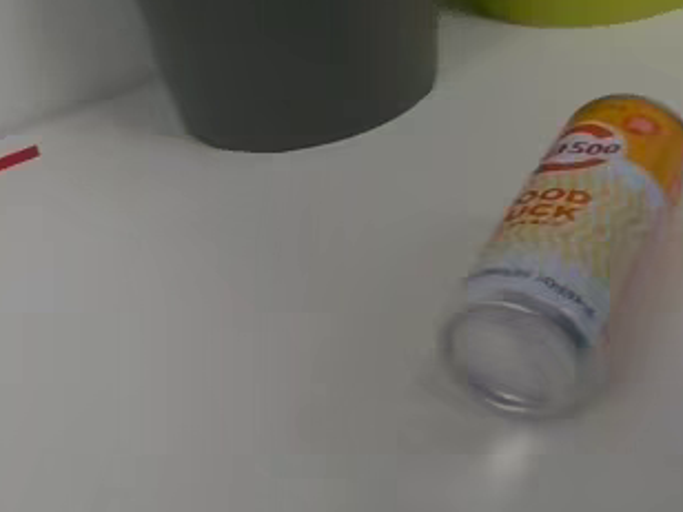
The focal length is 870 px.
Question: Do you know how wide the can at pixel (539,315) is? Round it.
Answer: 5 cm

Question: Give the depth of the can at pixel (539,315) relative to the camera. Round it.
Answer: 26 cm

